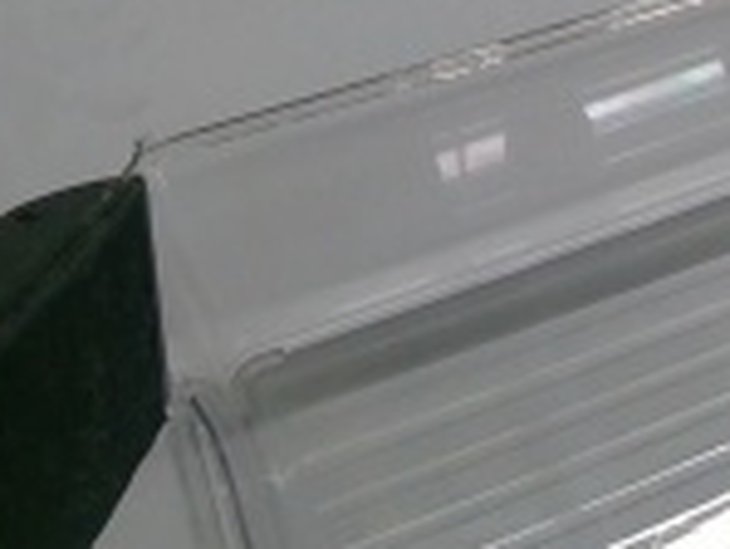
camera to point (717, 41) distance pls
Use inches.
11.0 in.
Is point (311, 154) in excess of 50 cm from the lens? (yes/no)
No.
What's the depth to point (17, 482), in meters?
0.078 m.
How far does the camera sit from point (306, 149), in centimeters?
27.5 cm.
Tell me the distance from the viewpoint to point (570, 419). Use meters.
0.230 m.
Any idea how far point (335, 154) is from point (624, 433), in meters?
0.101 m.
